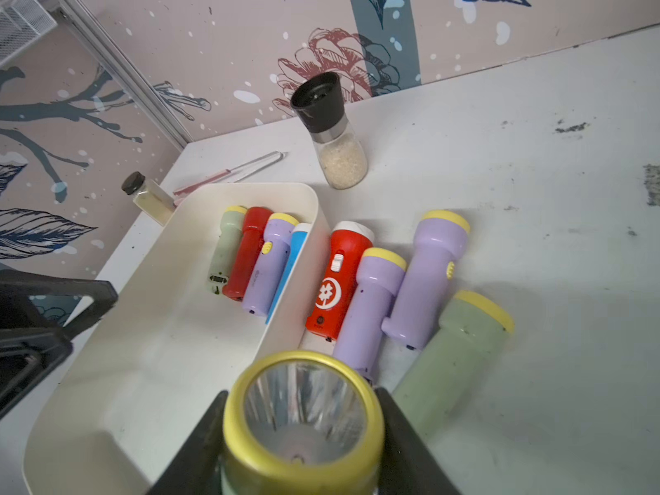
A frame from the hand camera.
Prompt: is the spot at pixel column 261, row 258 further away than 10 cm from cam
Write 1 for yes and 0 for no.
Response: 1

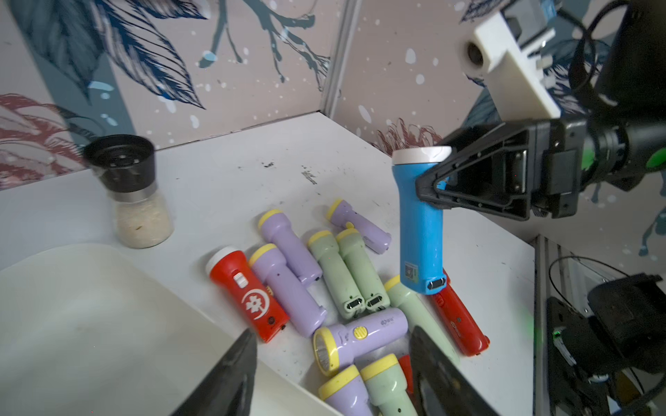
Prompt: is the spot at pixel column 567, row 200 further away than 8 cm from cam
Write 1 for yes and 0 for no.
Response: 1

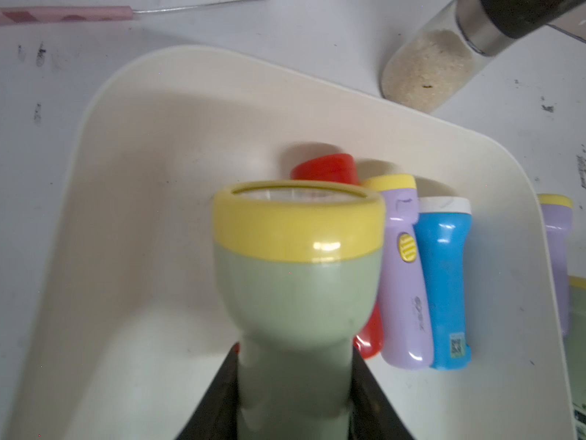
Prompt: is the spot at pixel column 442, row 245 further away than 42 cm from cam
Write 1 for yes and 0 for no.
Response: 0

